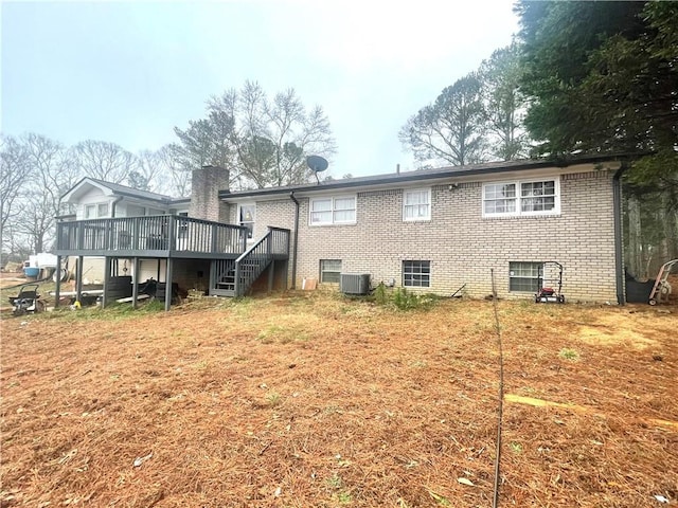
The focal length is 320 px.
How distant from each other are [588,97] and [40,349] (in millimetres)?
10030

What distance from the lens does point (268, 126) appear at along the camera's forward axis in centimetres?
2294

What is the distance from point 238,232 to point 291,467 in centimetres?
1074

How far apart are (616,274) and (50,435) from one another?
419 inches

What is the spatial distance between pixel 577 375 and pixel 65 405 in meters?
5.32

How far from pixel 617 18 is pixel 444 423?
23.7 feet

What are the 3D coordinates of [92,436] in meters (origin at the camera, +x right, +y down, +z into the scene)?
(-1.98, 1.47, 2.55)

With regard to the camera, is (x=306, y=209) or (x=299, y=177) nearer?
(x=306, y=209)

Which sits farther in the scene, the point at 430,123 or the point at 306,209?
the point at 430,123

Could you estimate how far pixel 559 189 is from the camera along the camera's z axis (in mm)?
8586

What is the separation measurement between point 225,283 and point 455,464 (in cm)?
921

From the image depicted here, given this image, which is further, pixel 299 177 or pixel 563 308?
pixel 299 177

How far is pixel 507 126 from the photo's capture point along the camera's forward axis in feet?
58.2

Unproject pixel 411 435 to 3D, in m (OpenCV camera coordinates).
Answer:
(0.54, 1.35, 2.36)

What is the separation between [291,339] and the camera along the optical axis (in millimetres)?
5203

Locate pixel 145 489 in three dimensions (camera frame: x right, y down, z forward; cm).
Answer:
(-118, 144, 194)

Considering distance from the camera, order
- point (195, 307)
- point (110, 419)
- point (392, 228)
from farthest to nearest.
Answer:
point (392, 228) > point (195, 307) > point (110, 419)

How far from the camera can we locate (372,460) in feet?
6.88

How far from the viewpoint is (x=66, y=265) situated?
17.3 meters

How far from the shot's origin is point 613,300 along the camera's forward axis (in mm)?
7844

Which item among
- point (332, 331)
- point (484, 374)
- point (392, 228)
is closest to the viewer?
point (484, 374)

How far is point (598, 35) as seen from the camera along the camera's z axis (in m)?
5.07

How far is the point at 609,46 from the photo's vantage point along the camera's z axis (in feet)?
15.9
